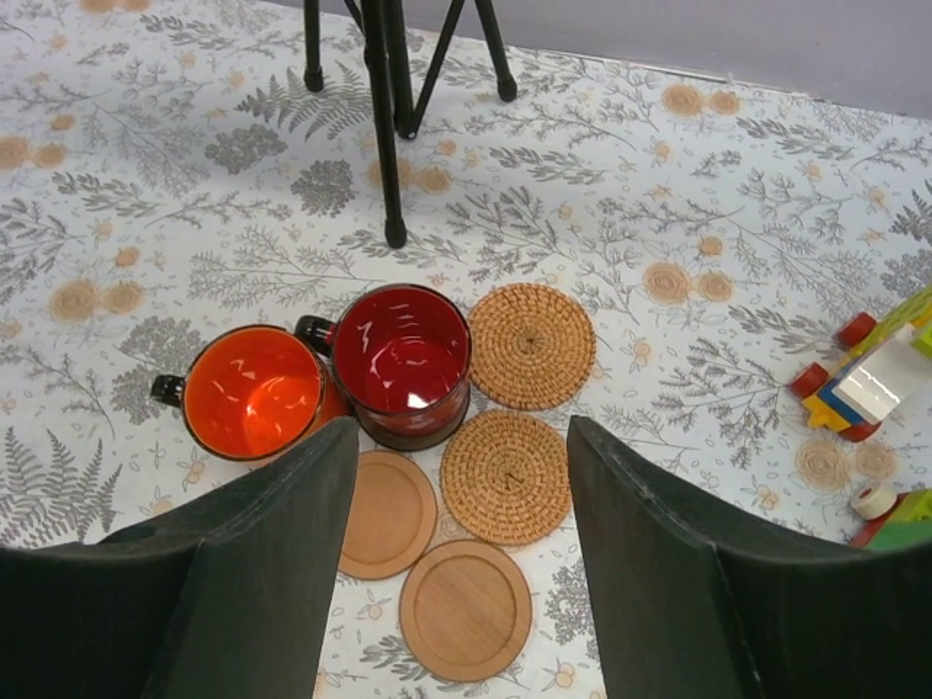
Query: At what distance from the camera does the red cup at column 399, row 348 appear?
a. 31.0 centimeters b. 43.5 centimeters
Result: b
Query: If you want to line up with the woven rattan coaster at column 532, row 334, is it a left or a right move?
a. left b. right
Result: b
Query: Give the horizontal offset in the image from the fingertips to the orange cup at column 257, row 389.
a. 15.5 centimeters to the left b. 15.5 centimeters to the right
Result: a
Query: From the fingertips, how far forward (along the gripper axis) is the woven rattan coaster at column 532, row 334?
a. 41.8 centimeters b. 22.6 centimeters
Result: b
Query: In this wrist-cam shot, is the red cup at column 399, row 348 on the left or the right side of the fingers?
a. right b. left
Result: b
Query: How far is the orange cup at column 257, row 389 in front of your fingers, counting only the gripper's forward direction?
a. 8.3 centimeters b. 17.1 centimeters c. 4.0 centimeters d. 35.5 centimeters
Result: b
